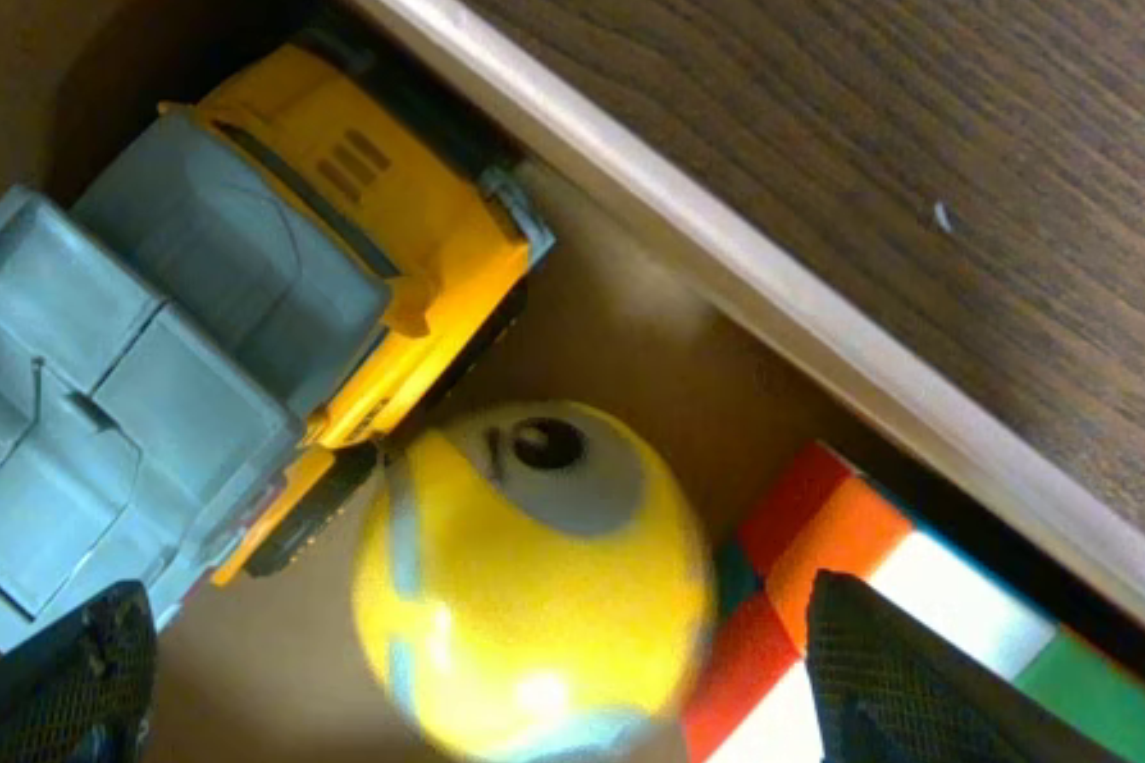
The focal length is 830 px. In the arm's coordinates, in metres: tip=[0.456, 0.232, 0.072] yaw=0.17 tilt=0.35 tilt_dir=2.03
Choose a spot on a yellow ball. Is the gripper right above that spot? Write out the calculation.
Yellow ball: at (531, 577)
Spot straight below the gripper: (475, 554)
Offset right in the picture ~ 0.008 m
Offset up in the picture ~ -0.003 m
Picture right, in the arm's axes = (cos(yaw), sin(yaw)) = (cos(0.17), sin(0.17)) = (0.986, 0.169)
Picture up, in the arm's axes = (-sin(yaw), cos(yaw)) = (-0.169, 0.986)
Move = offset right * picture right + offset up * picture up = 0.008 * (0.986, 0.169) + (-0.003) * (-0.169, 0.986) = (0.008, -0.002) m
New position = tip + move = (0.456, 0.232) + (0.008, -0.002) = (0.464, 0.230) m
Length of the move = sqrt(0.008**2 + (-0.002)**2) = 0.008 m
Lined up (within 0.02 m)? 0.008 < 0.02, so yes
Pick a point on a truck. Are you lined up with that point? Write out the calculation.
Truck: at (206, 326)
Spot straight below the gripper: (475, 554)
Offset right in the picture ~ -0.033 m
Offset up in the picture ~ 0.033 m
Picture right, in the arm's axes = (cos(yaw), sin(yaw)) = (cos(0.17), sin(0.17)) = (0.986, 0.169)
Picture up, in the arm's axes = (-sin(yaw), cos(yaw)) = (-0.169, 0.986)
Move = offset right * picture right + offset up * picture up = -0.033 * (0.986, 0.169) + 0.033 * (-0.169, 0.986) = (-0.038, 0.027) m
New position = tip + move = (0.456, 0.232) + (-0.038, 0.027) = (0.418, 0.259) m
Length of the move = sqrt((-0.038)**2 + 0.027**2) = 0.047 m
Lined up (within 0.02 m)? 0.047 >= 0.02, so no
